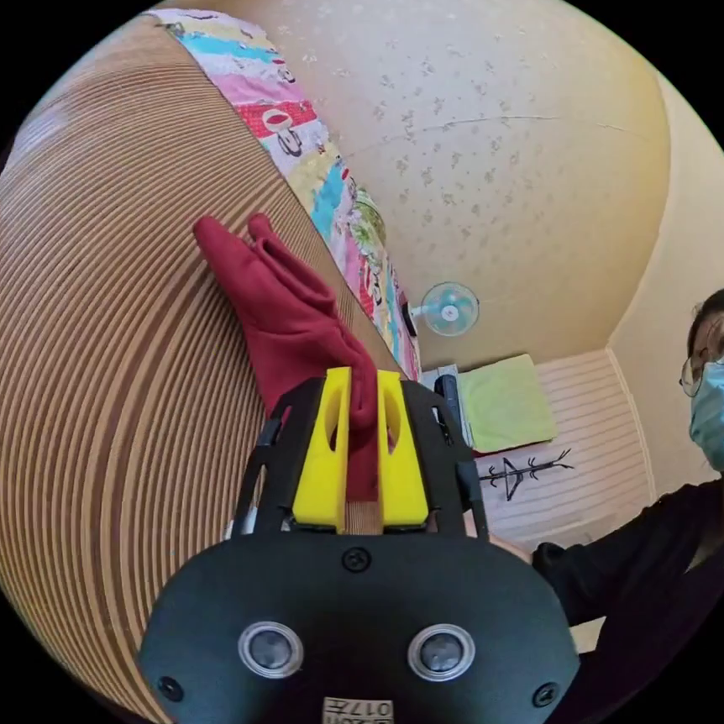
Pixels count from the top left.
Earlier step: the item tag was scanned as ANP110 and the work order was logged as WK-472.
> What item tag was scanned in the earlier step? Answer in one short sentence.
The scanned item tag was ANP110.
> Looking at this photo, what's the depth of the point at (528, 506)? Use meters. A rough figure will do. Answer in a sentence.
The camera is 1.8 m from the point at (528, 506).
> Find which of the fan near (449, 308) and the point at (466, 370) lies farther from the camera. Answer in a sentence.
The point at (466, 370) is further away.
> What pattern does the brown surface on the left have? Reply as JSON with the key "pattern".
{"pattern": "striped"}
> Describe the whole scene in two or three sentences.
A black gripper with yellow fingers is over a brown striped surface, with dark red fabric at its fingertips. Beyond it are a colourful patterned cloth, a fan, a yellow-green cloth and a wall with a small floral print. A person wearing glasses and a face mask is at the right edge.
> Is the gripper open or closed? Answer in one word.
Open
